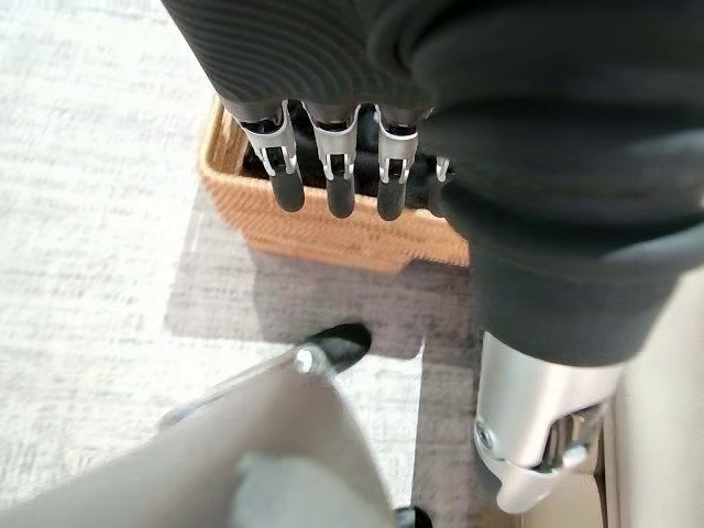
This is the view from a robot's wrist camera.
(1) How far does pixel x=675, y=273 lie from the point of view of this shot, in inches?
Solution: About 2.1 inches.
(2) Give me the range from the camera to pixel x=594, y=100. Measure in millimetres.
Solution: About 48 millimetres.
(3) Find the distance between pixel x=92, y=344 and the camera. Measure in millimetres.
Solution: About 497 millimetres.
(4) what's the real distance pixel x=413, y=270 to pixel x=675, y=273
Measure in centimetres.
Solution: About 59.2 centimetres.
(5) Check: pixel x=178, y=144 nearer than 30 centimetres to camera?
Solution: Nope.
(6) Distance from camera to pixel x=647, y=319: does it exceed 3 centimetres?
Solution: Yep.
